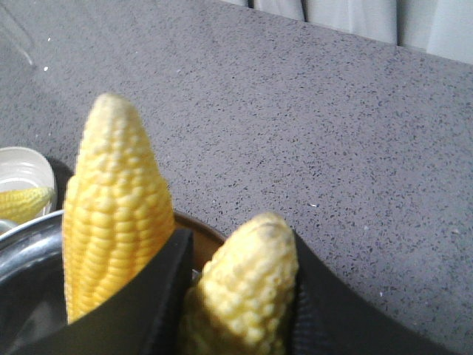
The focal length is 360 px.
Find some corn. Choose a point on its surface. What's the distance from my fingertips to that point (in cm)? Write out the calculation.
Where the fingertips would meet: at (236, 257), depth ≈ 12.0 cm
Corn: at (119, 216), depth ≈ 13.1 cm
Forward = object depth − fingertip depth = 13.1 − 12.0 = 1.1 cm
Right of the fingertips ≈ -4.2 cm
Down from the fingertips ≈ -1.2 cm
Total distance = √(forward² + right² + down²) = √(1.1² + (-4.2)² + (-1.2)²) = 4.5 cm
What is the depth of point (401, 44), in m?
0.395
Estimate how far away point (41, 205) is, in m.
0.360
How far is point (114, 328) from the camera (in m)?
0.065
